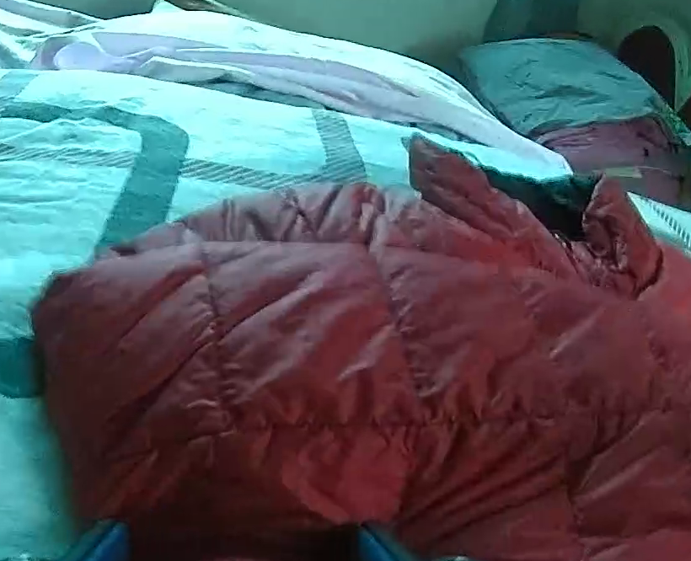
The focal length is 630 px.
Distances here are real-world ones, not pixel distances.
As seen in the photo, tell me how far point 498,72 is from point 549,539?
4.959 feet

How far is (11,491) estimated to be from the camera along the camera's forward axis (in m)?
0.143

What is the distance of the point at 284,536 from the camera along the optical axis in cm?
14.1

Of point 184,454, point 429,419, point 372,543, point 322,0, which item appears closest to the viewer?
point 372,543

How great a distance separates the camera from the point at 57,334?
17.8 centimetres

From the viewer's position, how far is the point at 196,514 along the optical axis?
140 millimetres

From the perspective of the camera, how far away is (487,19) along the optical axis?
5.789 feet

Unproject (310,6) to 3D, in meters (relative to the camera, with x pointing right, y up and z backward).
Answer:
(-0.071, 0.769, -1.633)

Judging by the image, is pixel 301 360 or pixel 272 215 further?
pixel 272 215

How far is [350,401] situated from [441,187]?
19.3 centimetres

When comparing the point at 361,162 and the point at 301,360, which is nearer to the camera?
the point at 301,360

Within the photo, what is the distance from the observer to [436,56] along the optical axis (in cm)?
178.1

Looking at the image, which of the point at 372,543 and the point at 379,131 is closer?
the point at 372,543

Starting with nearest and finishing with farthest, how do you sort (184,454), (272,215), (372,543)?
(372,543) → (184,454) → (272,215)

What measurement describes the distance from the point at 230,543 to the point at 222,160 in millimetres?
251

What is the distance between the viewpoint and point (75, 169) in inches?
11.83

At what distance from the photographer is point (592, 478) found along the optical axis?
0.572 ft

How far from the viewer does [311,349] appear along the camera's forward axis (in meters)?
0.167

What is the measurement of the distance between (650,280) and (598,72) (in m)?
1.298

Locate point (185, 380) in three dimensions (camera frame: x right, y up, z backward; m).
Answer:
(-0.042, -0.026, -0.158)

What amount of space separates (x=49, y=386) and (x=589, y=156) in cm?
128.6

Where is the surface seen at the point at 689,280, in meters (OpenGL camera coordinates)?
(0.221, 0.009, -0.359)

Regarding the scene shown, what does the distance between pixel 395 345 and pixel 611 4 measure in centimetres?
197.4
